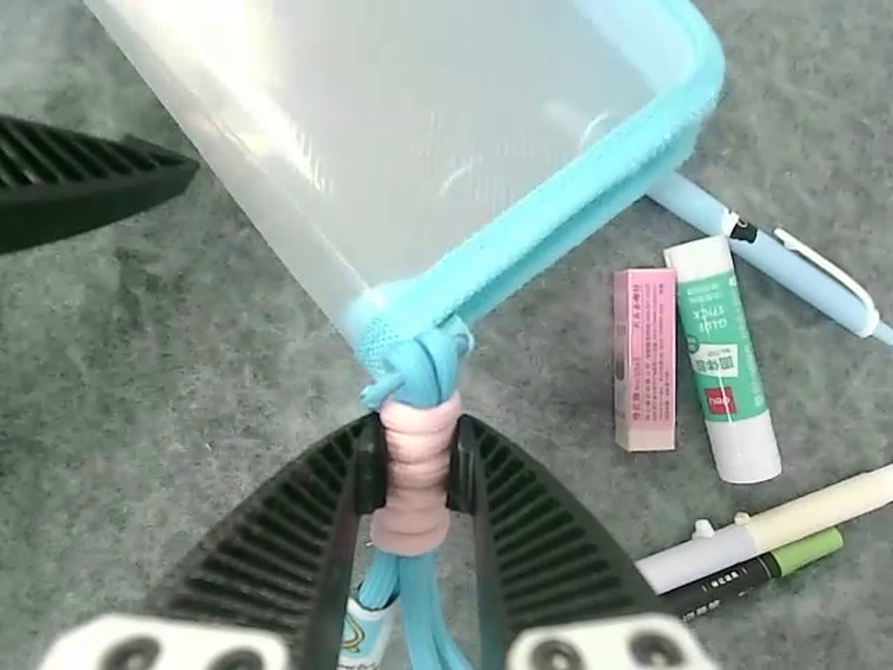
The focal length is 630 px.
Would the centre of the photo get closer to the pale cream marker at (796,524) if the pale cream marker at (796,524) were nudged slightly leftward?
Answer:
Yes.
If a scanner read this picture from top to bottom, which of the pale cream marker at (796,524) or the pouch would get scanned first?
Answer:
The pouch.
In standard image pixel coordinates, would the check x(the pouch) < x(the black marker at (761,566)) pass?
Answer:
Yes.
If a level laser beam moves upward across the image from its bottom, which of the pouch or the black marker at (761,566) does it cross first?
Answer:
The black marker.
